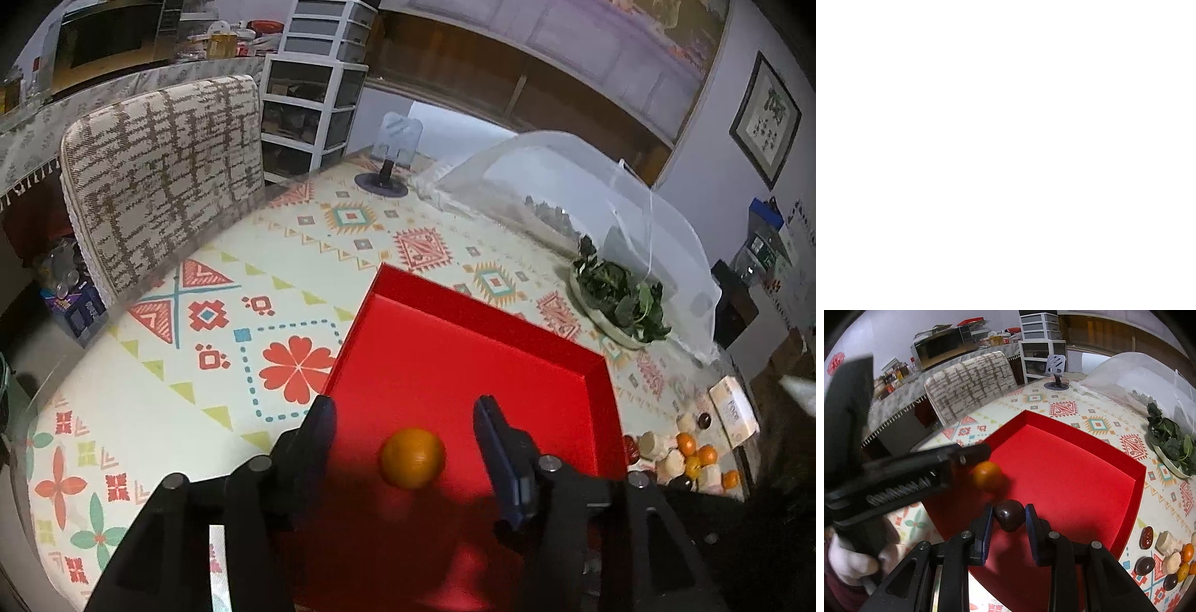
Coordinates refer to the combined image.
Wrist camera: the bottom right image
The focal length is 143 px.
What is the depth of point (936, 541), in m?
0.16
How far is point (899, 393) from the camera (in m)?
0.70
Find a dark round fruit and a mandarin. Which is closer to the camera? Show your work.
Dark round fruit: pixel (1010, 514), depth ≈ 11.1 cm
Mandarin: pixel (986, 475), depth ≈ 16.1 cm
Depths: 11.1 < 16.1
Closer: dark round fruit
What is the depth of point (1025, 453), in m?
0.23
